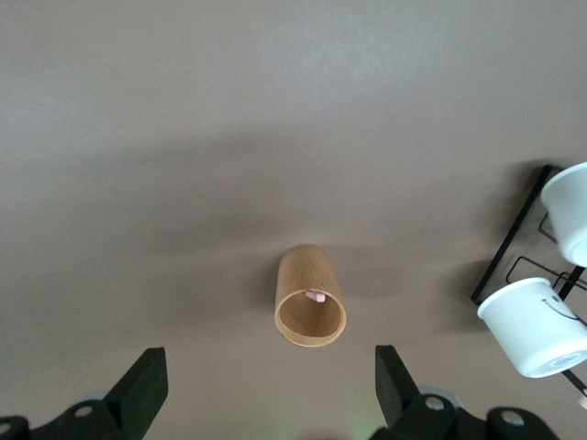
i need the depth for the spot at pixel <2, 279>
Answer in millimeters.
523 millimeters.
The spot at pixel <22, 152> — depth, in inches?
18.2 inches.
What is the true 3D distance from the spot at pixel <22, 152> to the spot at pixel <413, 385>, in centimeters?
54.6 centimeters.
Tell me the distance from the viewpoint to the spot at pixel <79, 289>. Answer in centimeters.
53.1 centimeters.
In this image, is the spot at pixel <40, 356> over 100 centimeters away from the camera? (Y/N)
N.
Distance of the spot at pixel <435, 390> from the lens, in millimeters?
610 millimeters.
